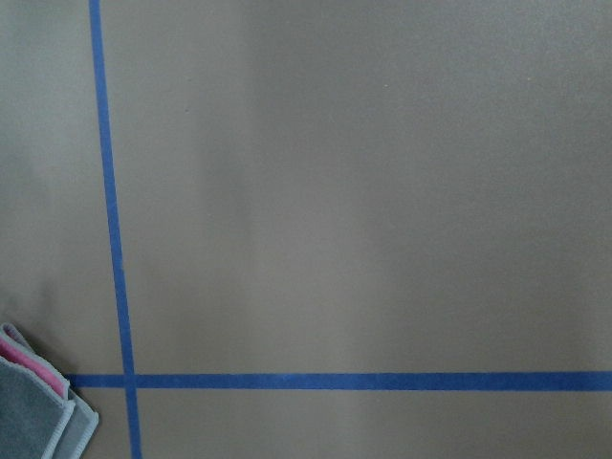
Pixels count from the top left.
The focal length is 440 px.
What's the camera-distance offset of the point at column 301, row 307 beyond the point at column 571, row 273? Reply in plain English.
The point at column 301, row 307 is 5.2 cm farther back.
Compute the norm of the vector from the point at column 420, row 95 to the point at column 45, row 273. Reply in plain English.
I'd say 31.6 cm.
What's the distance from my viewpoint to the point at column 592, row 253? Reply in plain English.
About 22.3 cm from the camera.
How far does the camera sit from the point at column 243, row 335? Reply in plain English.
Looks like 29.2 cm.
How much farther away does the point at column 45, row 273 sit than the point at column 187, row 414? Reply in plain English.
About 4.9 cm further away.
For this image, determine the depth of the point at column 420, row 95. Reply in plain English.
Depth: 25.3 cm.
